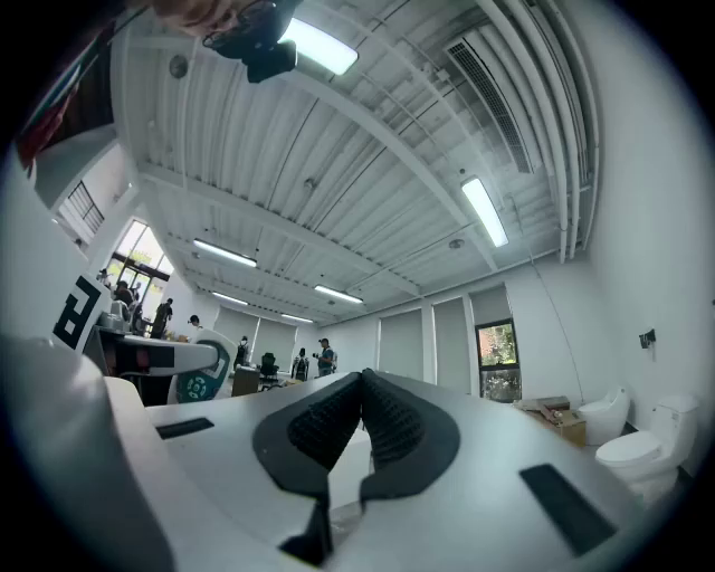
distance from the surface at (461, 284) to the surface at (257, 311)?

The distance separating the surface at (461, 284) and the surface at (257, 311) is roughly 719.0 centimetres.

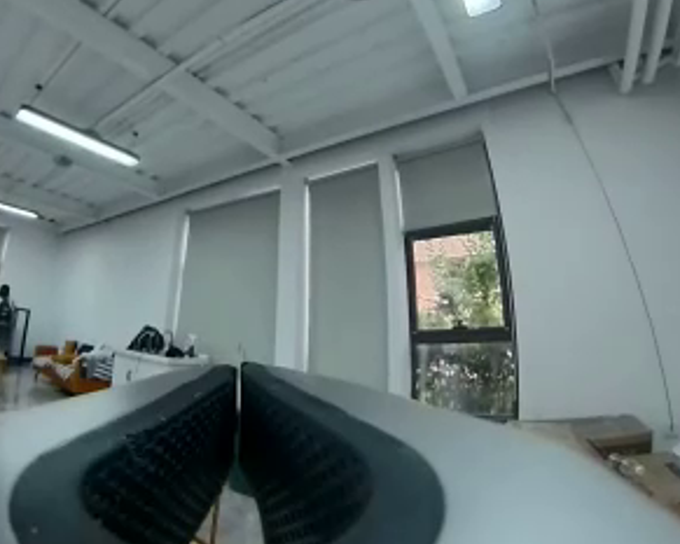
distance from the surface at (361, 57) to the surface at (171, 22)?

The distance separating the surface at (361, 57) and the surface at (171, 22) is roughly 144.4 centimetres.

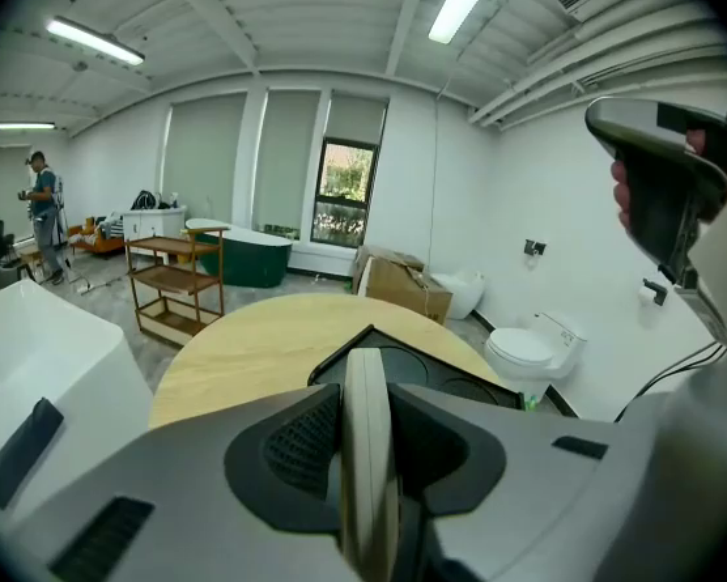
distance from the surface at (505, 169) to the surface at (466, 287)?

The distance separating the surface at (505, 169) and the surface at (466, 287) is roughly 181.8 centimetres.

